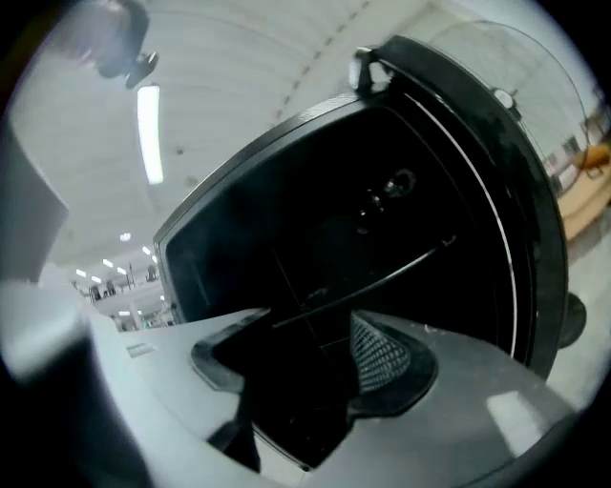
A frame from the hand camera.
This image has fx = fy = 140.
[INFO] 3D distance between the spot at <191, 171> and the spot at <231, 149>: 2ft
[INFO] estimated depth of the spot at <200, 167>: 6ft
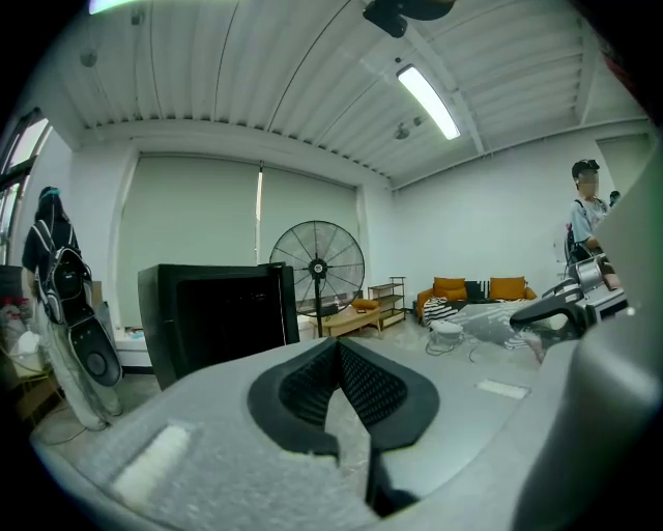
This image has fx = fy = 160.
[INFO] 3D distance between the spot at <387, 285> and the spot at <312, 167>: 8ft
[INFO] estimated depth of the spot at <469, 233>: 7ft
